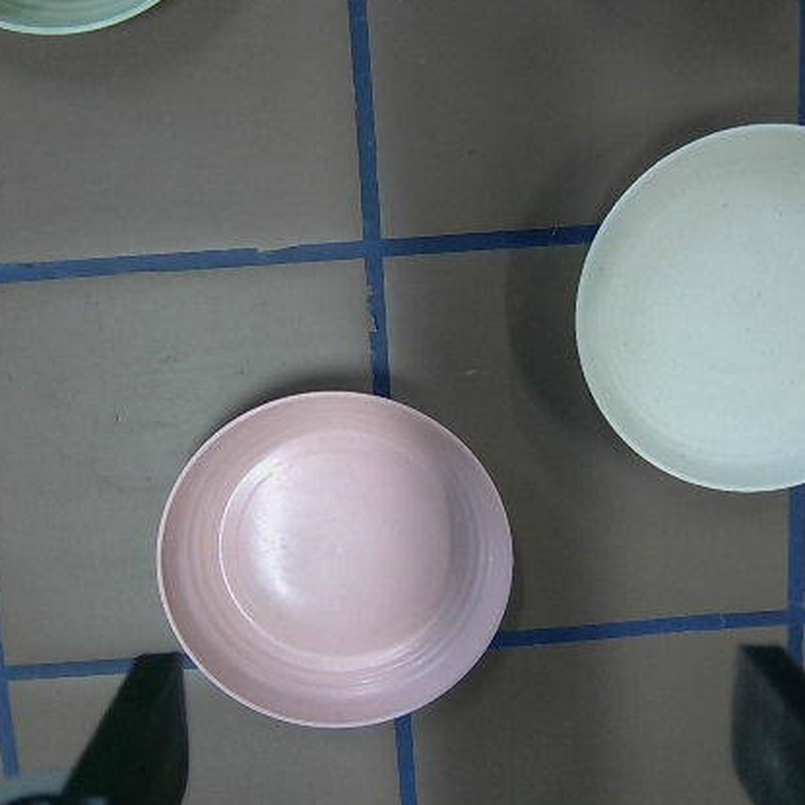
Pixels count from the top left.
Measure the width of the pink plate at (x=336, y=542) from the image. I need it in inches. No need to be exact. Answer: approx. 8 in
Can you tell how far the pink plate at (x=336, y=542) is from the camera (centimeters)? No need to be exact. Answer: approx. 53 cm
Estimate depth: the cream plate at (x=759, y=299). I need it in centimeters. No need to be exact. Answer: approx. 51 cm
